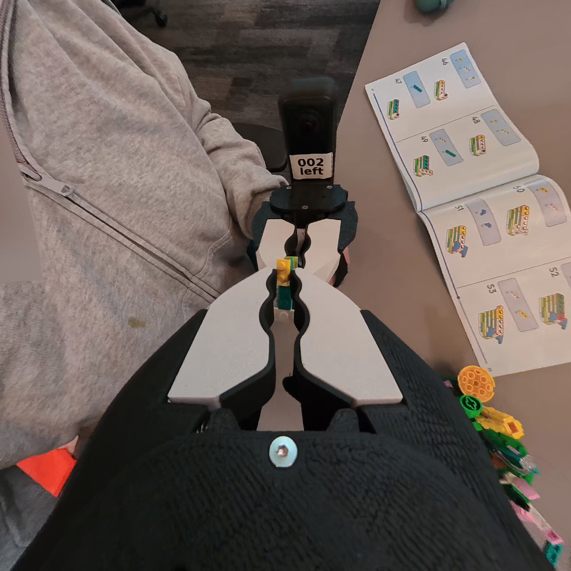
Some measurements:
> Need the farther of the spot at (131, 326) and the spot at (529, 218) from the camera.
the spot at (529, 218)
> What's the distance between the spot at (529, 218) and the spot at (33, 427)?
about 485 millimetres
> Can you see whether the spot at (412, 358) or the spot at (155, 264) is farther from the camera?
the spot at (155, 264)
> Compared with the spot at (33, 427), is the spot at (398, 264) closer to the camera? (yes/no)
no
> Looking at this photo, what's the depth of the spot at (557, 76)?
about 273 millimetres
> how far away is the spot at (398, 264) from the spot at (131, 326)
about 287 millimetres
